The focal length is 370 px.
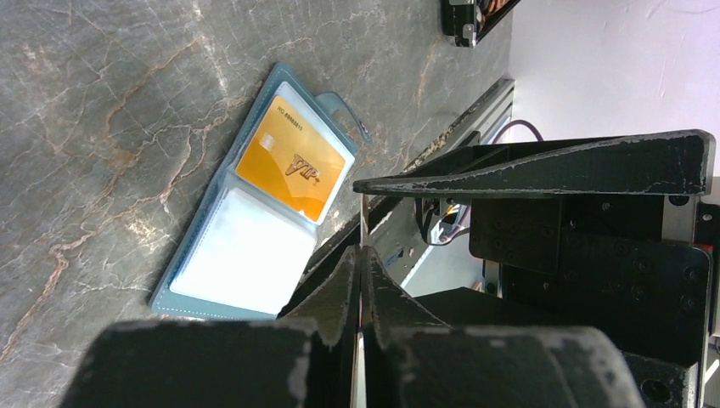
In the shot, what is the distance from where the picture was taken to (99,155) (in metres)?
0.16

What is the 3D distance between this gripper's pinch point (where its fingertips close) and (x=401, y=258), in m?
0.30

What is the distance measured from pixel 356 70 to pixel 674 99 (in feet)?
1.86

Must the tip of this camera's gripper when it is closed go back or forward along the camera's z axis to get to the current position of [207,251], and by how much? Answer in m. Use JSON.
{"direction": "forward", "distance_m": 0.053}

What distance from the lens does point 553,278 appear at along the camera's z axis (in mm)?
172

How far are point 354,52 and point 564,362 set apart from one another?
28.6 centimetres

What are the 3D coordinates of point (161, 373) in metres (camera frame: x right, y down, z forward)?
(-0.017, 0.014, 0.031)

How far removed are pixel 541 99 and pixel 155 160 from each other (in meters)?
0.69

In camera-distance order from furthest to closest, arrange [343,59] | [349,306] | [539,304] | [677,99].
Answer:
[677,99], [343,59], [539,304], [349,306]

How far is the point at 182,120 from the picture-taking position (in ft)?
0.60

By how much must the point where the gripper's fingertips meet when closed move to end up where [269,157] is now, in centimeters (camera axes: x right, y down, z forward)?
(-5.7, -4.8, 7.6)

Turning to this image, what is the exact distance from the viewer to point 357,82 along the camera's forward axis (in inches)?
11.64

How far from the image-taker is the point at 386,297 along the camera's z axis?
0.09 metres

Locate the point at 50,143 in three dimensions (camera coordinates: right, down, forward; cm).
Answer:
(-12.4, -2.4, 14.3)

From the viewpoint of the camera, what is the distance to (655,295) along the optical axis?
137 millimetres

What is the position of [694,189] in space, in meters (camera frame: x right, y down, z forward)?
(0.107, -0.005, 0.118)

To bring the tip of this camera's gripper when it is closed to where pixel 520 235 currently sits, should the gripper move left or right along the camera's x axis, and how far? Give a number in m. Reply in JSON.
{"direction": "right", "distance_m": 0.078}

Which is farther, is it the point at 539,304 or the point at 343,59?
the point at 343,59

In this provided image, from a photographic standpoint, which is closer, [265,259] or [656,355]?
[656,355]

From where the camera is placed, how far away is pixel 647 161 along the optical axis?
12.6 cm

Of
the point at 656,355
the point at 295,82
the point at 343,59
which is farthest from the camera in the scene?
the point at 343,59

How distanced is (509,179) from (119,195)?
0.560 ft

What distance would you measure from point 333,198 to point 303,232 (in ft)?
0.13

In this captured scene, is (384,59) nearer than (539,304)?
No

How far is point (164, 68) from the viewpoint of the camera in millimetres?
171

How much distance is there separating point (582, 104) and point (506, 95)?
5.21 inches

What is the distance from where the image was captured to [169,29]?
0.17 metres
